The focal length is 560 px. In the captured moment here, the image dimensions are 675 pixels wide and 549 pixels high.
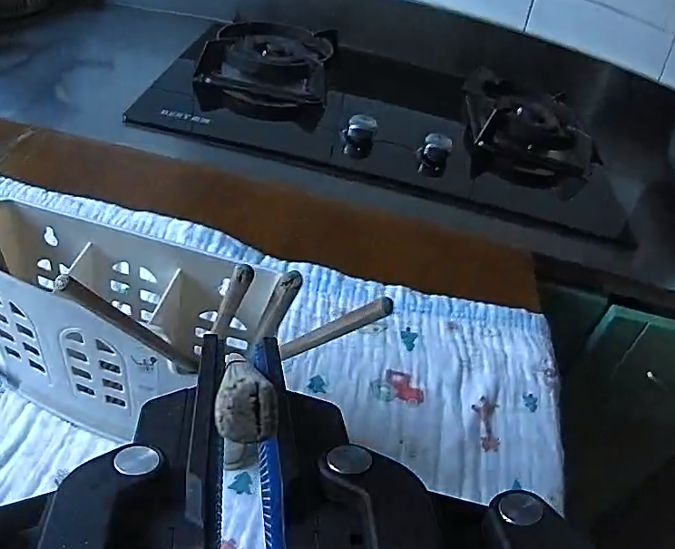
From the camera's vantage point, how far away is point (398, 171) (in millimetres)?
735

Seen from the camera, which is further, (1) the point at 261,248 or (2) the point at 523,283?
(2) the point at 523,283

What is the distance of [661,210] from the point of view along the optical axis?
32.88 inches

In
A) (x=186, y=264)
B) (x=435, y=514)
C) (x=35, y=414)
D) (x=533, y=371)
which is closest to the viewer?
(x=435, y=514)

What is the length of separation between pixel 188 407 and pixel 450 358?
16.52 inches

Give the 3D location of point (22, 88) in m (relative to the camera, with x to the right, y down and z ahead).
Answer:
(-0.467, -0.276, 0.708)

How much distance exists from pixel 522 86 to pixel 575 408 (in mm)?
553

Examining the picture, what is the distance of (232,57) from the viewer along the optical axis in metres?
0.810

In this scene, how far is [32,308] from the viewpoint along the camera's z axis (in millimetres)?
284

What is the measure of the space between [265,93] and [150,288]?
0.534 metres

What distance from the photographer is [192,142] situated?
691mm

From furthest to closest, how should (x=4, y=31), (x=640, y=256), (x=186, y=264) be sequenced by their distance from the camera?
(x=4, y=31) → (x=640, y=256) → (x=186, y=264)

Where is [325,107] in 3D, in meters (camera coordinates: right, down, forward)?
(-0.015, -0.251, 0.823)

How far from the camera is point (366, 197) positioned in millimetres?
684

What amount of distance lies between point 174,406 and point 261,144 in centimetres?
65.3

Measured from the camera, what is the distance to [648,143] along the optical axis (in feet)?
3.381

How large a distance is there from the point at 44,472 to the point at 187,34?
857 millimetres

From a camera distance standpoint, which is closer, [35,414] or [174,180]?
[35,414]

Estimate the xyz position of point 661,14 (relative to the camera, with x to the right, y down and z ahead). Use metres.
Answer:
(0.685, -0.486, 0.904)

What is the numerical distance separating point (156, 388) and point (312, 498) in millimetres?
256

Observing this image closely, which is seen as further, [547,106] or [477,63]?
[477,63]

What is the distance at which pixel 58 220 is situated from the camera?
321 mm

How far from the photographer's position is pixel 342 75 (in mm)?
925
